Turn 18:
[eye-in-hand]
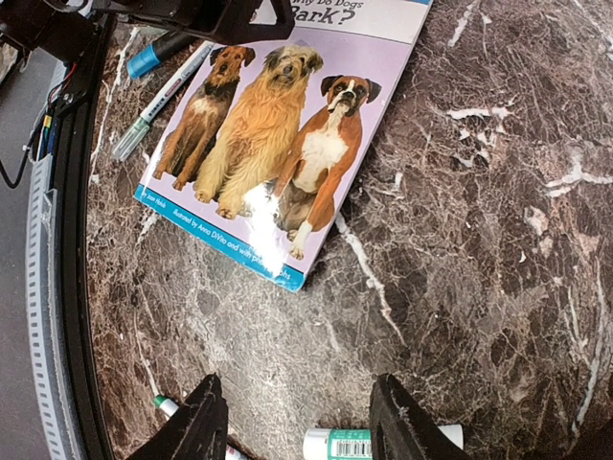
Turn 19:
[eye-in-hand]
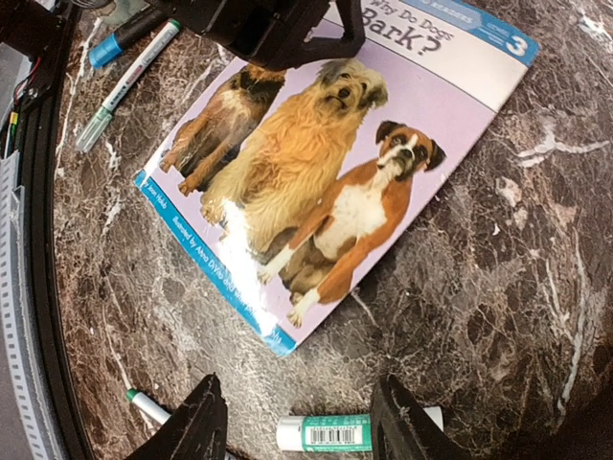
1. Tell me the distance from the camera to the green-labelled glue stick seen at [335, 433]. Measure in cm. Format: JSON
{"value_cm": 13.7}
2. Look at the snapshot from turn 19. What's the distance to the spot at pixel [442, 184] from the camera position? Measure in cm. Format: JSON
{"value_cm": 15.6}
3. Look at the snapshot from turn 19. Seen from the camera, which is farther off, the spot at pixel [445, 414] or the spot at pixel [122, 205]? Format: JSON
{"value": "spot at pixel [122, 205]"}
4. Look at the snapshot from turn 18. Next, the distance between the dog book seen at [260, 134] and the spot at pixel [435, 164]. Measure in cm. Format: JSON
{"value_cm": 10.6}
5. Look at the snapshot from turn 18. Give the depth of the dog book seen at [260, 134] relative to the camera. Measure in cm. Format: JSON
{"value_cm": 19.7}
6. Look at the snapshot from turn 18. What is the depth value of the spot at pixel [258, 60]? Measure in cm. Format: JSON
{"value_cm": 21.4}
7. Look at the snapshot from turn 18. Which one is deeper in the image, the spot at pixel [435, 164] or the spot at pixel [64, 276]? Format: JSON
{"value": "spot at pixel [64, 276]"}
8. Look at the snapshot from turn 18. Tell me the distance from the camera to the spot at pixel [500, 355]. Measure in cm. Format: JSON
{"value_cm": 14.0}
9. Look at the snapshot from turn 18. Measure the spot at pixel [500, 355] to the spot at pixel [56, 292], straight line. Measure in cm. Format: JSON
{"value_cm": 35.6}
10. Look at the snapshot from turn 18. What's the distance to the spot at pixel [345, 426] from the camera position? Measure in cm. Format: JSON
{"value_cm": 15.8}
